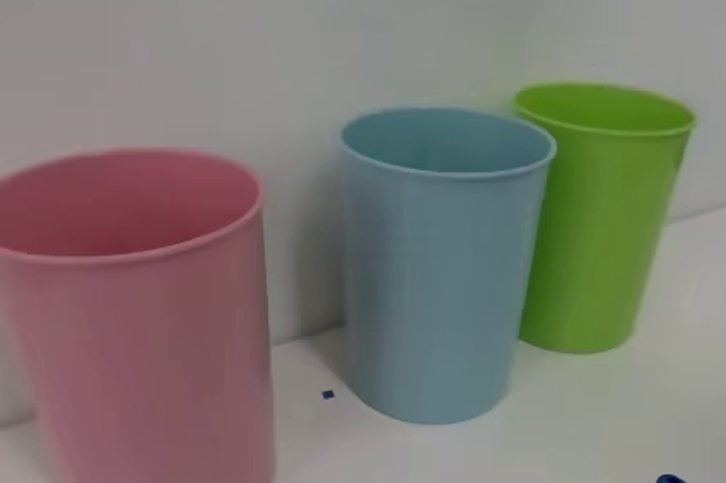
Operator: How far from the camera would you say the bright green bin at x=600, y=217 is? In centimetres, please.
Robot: 58.0 cm from the camera.
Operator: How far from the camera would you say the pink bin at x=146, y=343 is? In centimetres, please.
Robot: 36.2 cm from the camera.
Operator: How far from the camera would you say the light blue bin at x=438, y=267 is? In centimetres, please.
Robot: 48.4 cm from the camera.
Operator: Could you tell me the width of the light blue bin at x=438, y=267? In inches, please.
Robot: Maybe 5.8 in.
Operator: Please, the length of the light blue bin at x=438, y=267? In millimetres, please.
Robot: Maybe 268 mm.
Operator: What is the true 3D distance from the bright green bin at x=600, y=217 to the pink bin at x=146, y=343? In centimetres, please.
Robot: Just about 39.0 cm.
